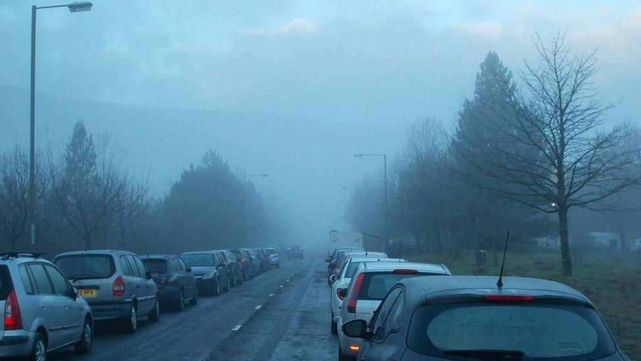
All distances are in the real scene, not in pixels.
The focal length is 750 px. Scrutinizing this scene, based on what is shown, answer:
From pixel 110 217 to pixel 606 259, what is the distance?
1994cm

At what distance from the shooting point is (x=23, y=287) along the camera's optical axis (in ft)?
32.7

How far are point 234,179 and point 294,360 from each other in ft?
179

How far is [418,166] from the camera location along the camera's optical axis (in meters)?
38.6

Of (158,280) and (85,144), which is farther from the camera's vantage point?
(85,144)

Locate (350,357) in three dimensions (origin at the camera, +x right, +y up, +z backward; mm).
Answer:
(415, -2454, -10453)

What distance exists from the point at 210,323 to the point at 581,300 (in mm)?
13293

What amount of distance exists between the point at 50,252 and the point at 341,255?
11234 millimetres

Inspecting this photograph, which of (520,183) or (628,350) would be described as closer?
(628,350)

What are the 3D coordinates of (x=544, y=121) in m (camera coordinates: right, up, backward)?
(6.56, 1.73, -22.08)

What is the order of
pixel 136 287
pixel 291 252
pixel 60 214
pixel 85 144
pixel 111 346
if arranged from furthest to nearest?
1. pixel 291 252
2. pixel 85 144
3. pixel 60 214
4. pixel 136 287
5. pixel 111 346

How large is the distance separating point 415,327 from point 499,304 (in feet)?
1.90

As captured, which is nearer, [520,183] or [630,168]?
[520,183]

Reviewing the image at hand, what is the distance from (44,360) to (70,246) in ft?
70.9

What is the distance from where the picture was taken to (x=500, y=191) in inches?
842

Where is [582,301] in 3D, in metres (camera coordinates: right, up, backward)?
(1.76, -0.81, -5.05)

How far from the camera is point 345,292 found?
1384 centimetres

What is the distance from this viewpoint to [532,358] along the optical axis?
4.68 metres

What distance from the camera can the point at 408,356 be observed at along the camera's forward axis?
481 centimetres

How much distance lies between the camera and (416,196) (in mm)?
37531

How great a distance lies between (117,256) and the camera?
1581 centimetres

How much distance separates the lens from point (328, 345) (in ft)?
44.6

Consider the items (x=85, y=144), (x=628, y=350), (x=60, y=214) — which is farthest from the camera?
(x=85, y=144)
